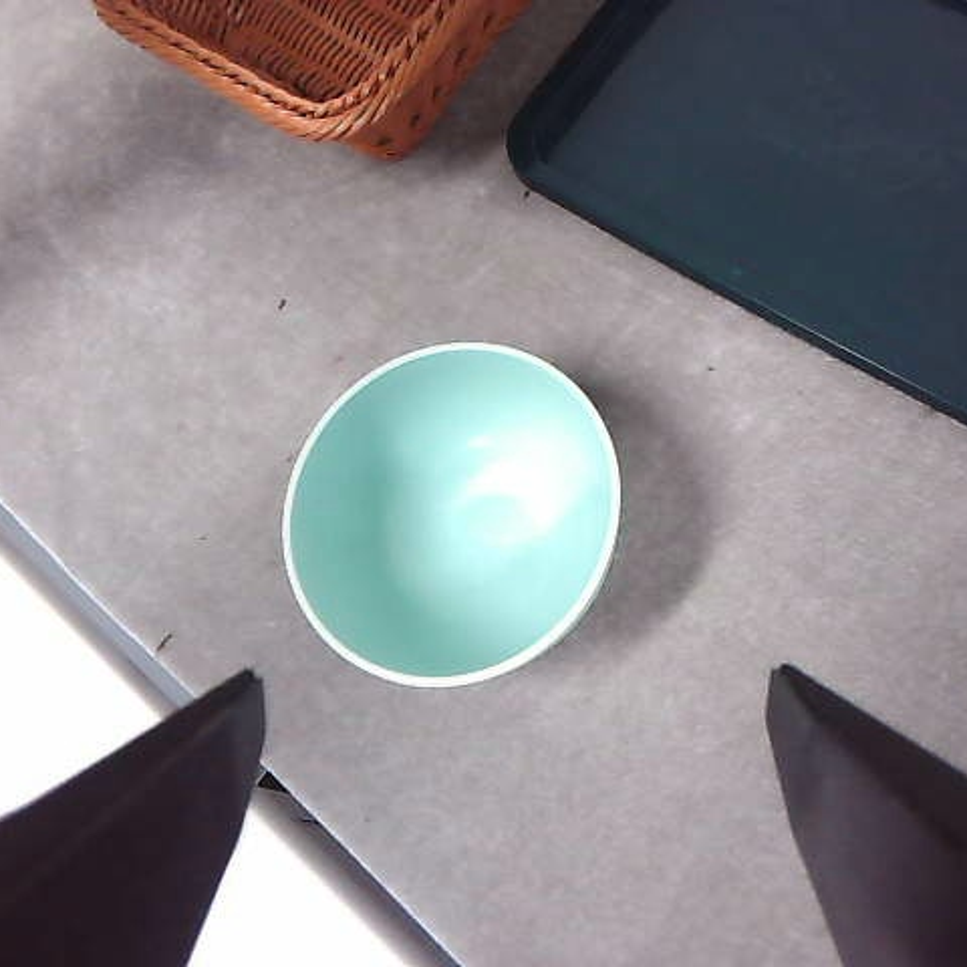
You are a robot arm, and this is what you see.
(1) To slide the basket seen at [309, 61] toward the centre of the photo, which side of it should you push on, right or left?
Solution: left
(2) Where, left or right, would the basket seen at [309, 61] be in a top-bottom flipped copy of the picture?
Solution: left
